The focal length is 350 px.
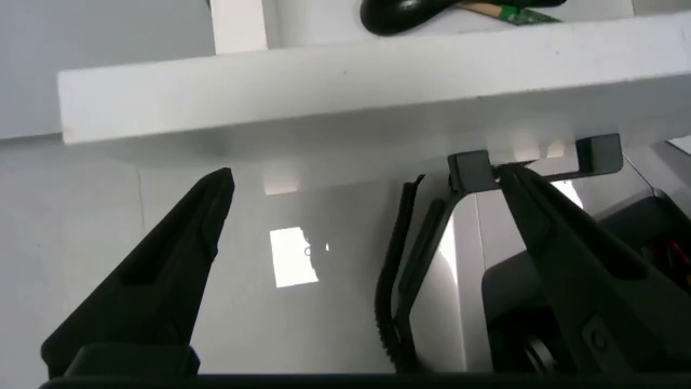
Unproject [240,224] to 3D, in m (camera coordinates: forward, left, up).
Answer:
(0.565, 0.165, -0.039)

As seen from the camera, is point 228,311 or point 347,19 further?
point 228,311

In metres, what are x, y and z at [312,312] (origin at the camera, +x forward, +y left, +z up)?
(0.587, 0.052, -0.187)

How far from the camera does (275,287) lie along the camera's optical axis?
0.574m

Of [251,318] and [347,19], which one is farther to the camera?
[251,318]

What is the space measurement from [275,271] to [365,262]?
146 millimetres

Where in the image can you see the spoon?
(405, 13)

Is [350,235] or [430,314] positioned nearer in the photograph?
[430,314]

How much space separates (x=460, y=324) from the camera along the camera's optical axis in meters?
0.398

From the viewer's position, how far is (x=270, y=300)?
57.5 cm

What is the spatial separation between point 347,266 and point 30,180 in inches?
19.45

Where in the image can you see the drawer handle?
(471, 172)

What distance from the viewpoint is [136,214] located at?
546 mm

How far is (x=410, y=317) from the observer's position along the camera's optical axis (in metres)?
0.427

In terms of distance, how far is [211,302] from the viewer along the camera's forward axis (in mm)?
578

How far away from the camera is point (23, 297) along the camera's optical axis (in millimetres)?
535

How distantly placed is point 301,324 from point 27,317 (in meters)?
0.414

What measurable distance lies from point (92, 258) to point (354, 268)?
0.407 meters

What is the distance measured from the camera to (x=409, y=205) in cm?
50.4
